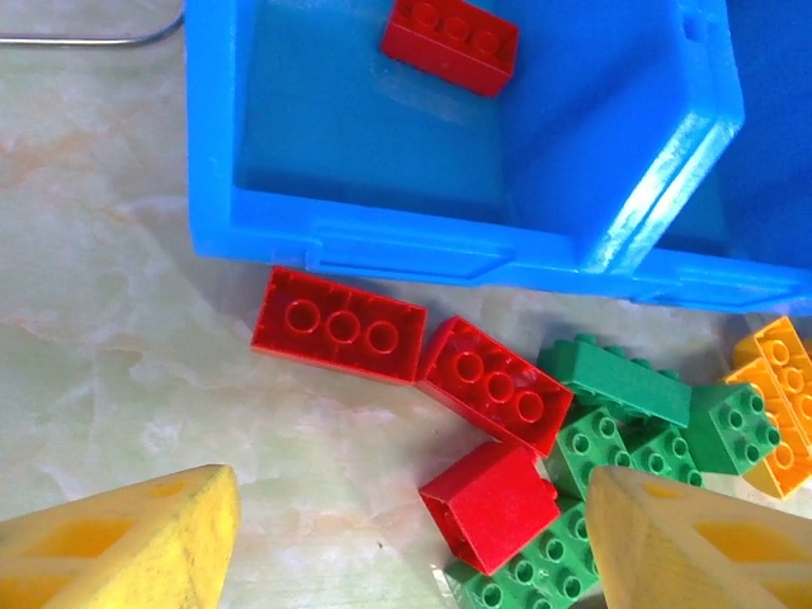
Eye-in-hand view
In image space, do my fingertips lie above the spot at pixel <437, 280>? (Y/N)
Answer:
N.
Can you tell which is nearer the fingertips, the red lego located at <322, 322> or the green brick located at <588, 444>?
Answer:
red lego
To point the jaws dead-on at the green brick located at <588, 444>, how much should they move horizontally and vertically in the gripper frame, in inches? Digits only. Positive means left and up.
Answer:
(-3.0, -3.4)
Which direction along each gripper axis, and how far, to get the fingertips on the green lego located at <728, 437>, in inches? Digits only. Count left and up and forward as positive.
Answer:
(-5.6, -3.4, 3.9)
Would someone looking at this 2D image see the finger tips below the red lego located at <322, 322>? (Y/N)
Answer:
Y.
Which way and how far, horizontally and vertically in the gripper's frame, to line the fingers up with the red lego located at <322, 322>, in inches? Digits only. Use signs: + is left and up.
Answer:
(1.4, -1.2)
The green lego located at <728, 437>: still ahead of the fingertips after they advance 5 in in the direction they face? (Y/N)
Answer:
N.
